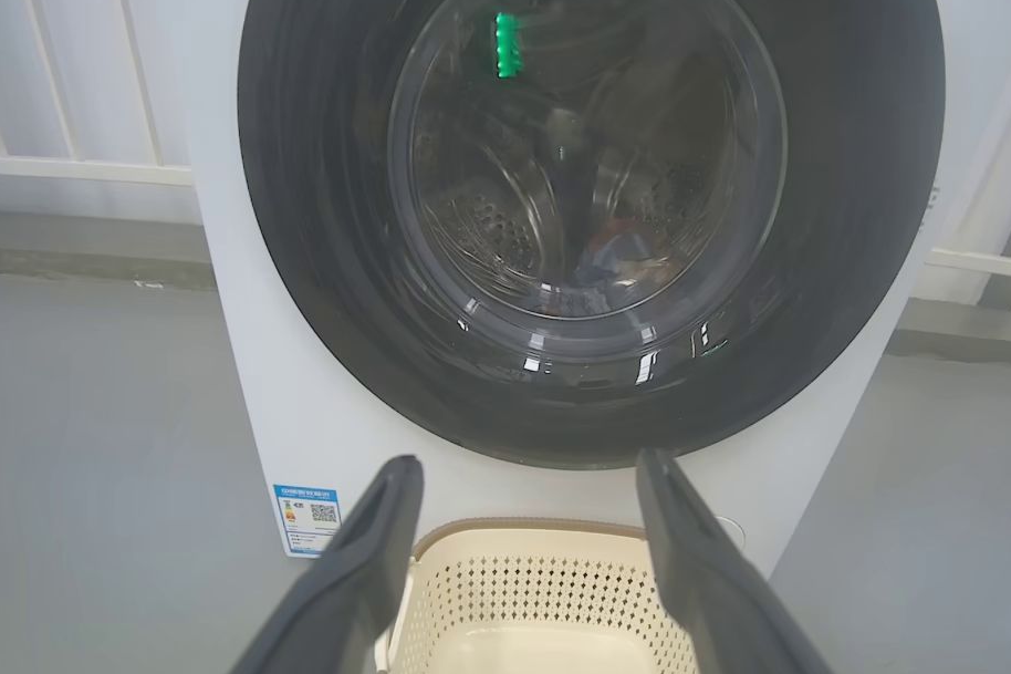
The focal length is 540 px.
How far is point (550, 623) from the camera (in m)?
0.585
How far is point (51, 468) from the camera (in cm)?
69.7
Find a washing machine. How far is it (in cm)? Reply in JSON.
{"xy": [576, 197], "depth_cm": 45.2}
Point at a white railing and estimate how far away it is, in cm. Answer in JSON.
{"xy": [149, 169], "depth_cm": 97.9}
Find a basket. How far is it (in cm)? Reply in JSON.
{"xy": [532, 656], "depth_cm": 56.2}
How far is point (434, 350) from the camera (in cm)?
44.7
